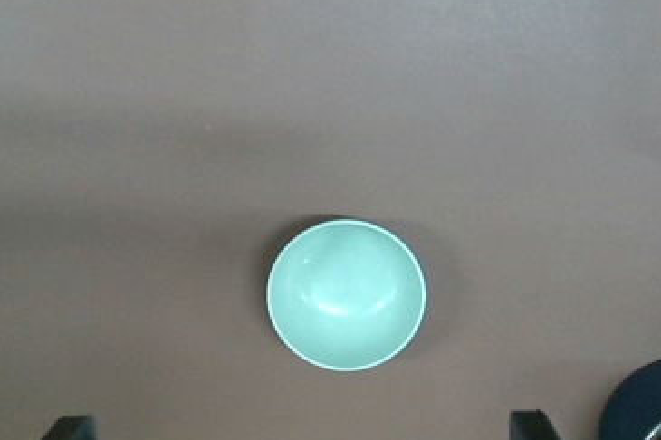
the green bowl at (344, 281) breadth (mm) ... 138
